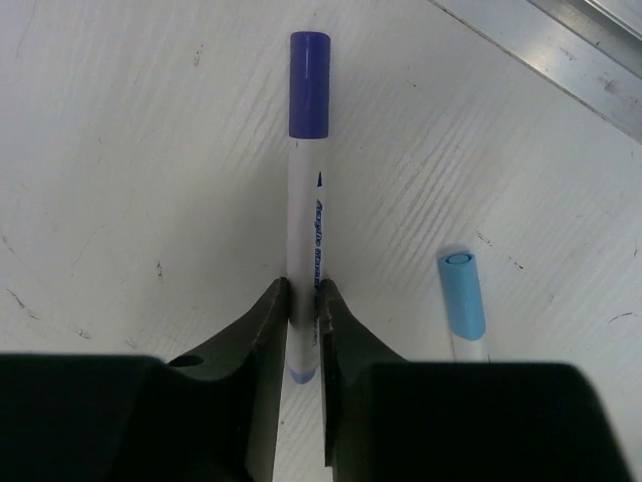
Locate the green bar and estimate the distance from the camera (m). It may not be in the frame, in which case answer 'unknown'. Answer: unknown
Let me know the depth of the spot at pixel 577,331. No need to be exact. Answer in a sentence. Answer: The camera depth at the spot at pixel 577,331 is 0.15 m.
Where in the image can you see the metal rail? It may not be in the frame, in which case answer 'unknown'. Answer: 542,41
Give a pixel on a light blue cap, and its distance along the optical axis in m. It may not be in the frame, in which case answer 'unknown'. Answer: 463,294, 0.14 m
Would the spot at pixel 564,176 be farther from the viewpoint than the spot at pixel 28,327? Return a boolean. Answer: false
